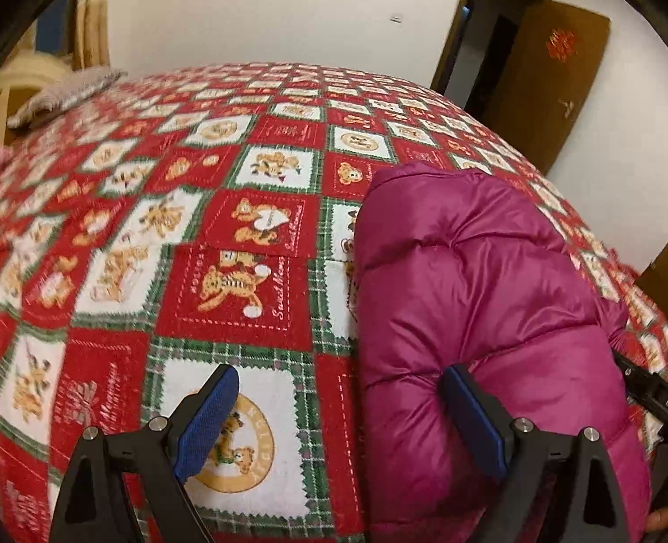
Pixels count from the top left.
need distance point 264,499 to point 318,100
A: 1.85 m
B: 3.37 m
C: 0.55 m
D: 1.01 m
C

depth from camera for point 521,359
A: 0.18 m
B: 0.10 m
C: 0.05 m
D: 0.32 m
B

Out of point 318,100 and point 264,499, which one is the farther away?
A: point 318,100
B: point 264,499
A

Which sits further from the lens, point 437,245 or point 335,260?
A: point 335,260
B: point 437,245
A

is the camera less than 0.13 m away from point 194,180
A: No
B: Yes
A

